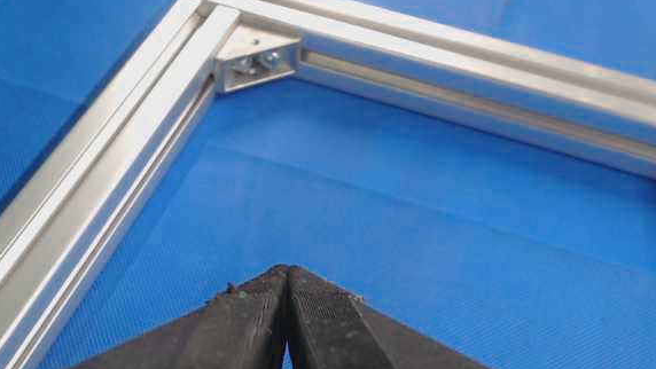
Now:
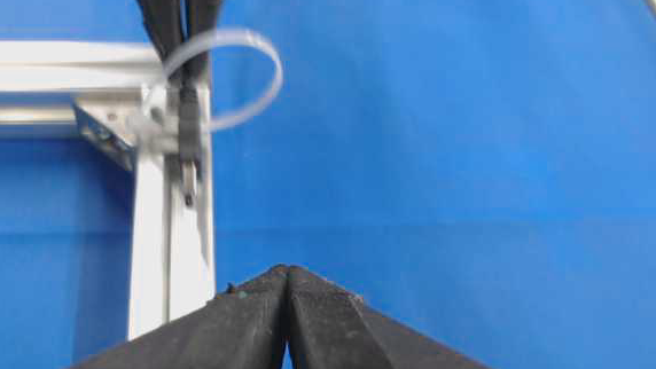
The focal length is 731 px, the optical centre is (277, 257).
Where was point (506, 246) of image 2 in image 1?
out of view
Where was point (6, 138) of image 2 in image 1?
[588, 159]
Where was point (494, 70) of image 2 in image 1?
out of view
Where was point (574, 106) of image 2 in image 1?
out of view
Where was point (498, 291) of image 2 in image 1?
out of view
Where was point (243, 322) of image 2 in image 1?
on the gripper
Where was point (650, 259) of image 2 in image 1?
out of view
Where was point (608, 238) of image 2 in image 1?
out of view
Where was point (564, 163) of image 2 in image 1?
out of view
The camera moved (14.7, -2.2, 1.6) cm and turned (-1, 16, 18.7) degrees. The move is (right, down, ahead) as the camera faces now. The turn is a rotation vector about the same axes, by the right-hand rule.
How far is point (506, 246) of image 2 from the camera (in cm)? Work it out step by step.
Same point in image 1: out of view, so can't triangulate
Estimated depth: about 31.5 cm
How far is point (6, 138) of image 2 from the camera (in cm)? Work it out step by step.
Same point in image 1: (588, 159)
Lens distortion: small
With the camera's turn undone = (588, 159) rotated by (1, -16, -18.7) degrees = (326, 96)
Shift in x = 326 - 6 = 320 px
Pixels from centre = 326 - 277 = 49 px
Depth = (focal length * move right - pixels from centre * move ahead) / shift = (731 * 14.7 - 49 * 1.6) / 320 = (10745.7 - 78.4) / 320 = 10667.3 / 320 = 33.3 cm
